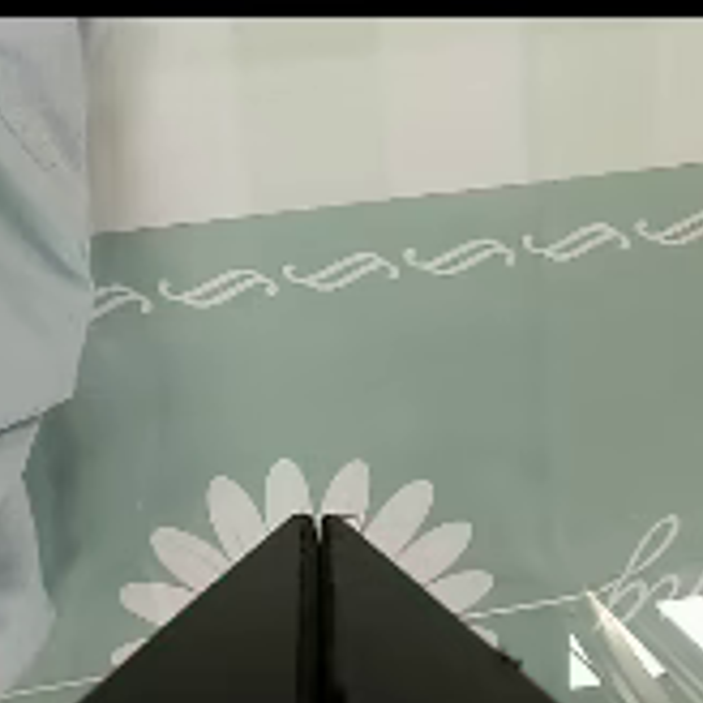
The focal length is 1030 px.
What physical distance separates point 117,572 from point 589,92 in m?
0.197

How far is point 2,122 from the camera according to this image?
0.889 feet

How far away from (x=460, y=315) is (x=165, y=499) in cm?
10.4

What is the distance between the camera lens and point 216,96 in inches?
11.06

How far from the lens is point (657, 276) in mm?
318

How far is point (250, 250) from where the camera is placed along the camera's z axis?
292 millimetres

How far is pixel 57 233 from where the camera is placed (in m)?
0.280

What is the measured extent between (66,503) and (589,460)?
0.162 meters

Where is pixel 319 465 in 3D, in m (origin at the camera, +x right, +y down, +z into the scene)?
(-0.010, 0.034, 0.311)

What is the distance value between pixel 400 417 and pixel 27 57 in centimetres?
14.5

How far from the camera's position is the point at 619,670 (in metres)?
0.347

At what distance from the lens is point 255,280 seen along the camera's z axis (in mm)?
294

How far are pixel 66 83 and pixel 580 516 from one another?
20.2 centimetres

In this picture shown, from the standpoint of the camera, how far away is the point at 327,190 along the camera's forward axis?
0.293 metres

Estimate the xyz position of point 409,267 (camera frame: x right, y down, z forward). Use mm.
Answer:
(17, -24, 302)

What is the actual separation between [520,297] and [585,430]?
0.049 meters

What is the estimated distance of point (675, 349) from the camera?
0.325 m

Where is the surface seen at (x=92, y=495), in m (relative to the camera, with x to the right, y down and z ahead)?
(-0.076, 0.042, 0.298)
